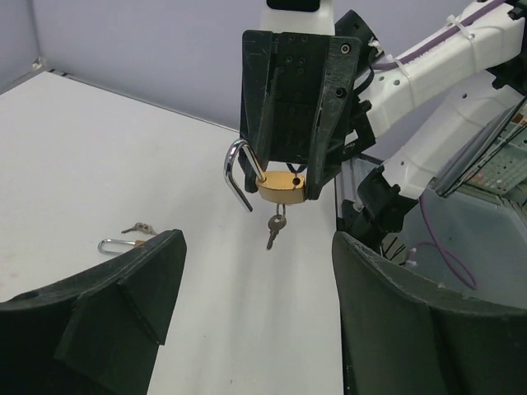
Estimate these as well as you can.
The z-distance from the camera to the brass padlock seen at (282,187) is 195 millimetres.
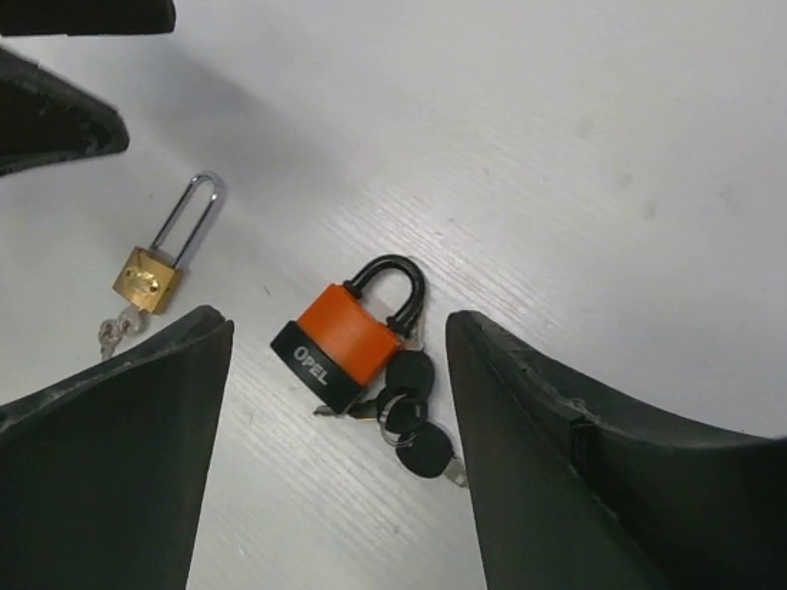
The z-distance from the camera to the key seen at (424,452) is 240 millimetres.
